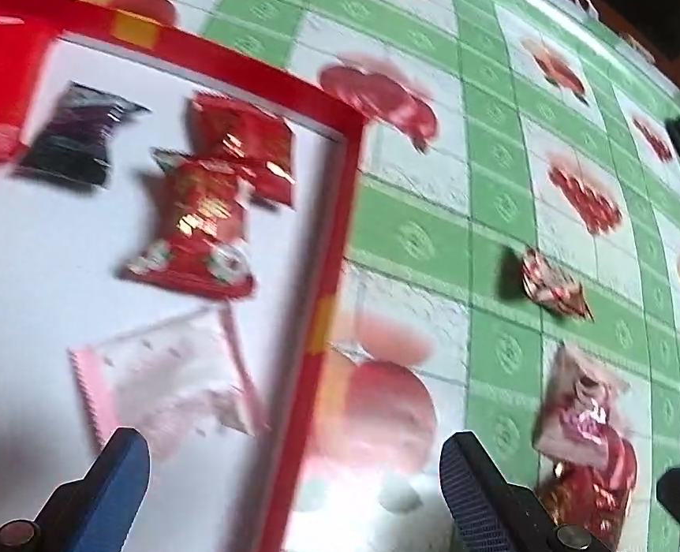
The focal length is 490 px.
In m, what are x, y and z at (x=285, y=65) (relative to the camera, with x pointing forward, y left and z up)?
(0.287, 0.032, 0.134)

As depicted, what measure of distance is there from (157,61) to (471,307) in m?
0.220

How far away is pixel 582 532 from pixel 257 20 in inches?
13.07

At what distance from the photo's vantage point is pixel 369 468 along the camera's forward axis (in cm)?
20.7

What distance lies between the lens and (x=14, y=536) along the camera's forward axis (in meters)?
0.062

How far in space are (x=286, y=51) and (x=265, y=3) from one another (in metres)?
0.055

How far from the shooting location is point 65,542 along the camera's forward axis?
2.52 inches

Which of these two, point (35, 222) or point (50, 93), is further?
point (50, 93)

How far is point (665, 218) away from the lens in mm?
438

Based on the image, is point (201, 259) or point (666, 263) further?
point (666, 263)

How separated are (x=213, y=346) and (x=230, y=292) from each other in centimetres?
2.6

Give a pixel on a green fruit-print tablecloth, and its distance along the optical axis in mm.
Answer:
[409, 231], 271 mm

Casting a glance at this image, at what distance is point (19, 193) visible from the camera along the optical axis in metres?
0.177

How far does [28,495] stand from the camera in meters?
0.139

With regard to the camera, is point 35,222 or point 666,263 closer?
point 35,222

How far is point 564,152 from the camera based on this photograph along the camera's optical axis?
384 millimetres

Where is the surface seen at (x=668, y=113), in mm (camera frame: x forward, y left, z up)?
(568, -485, 247)

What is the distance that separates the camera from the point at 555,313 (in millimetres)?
296
